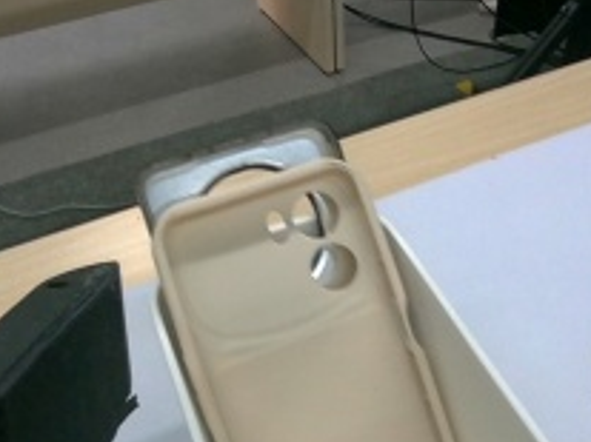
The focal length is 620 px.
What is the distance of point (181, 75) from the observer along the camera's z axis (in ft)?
6.400

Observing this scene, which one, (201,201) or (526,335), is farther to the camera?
(526,335)

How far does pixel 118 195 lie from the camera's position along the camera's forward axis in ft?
5.033

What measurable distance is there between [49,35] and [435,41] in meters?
1.347

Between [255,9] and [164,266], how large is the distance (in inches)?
86.14

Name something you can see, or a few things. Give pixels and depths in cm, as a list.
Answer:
- phone case (326, 392): 22.5 cm

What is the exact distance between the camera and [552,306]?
326mm

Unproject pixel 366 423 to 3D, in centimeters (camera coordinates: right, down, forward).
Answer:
(2.7, 7.5, 22.5)

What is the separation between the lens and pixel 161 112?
180.0 centimetres

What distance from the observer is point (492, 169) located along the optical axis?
1.371ft

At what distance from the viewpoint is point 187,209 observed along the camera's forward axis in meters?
0.218

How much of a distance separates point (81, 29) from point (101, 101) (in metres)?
0.531

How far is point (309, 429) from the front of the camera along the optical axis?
22.1cm

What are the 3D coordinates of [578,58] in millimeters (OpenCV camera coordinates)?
(695, -399, 1512)

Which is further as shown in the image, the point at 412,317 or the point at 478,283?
the point at 478,283

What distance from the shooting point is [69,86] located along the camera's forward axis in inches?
77.23

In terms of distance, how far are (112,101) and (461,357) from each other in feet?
5.954

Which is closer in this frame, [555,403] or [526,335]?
[555,403]
